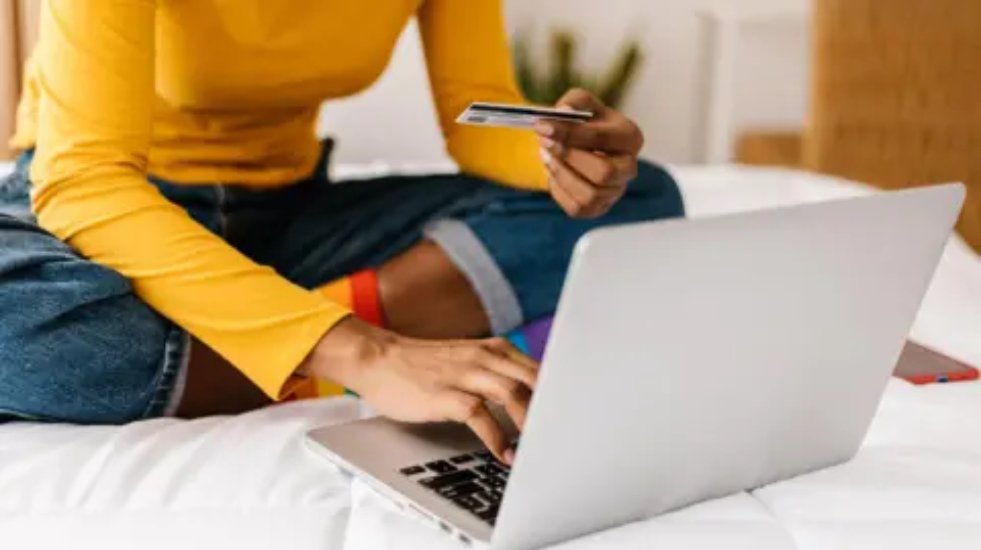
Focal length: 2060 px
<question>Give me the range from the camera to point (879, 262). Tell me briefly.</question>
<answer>The camera is 123 cm from point (879, 262).</answer>
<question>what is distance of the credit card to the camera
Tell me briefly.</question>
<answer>Its depth is about 131 cm.</answer>
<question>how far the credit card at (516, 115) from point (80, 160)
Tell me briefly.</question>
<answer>Estimated: 32 cm.</answer>
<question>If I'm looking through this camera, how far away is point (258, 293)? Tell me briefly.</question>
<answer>I'd say 138 cm.</answer>
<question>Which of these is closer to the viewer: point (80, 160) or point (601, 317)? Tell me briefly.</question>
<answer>I'd say point (601, 317).</answer>
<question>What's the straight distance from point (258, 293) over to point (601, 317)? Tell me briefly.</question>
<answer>~34 cm</answer>
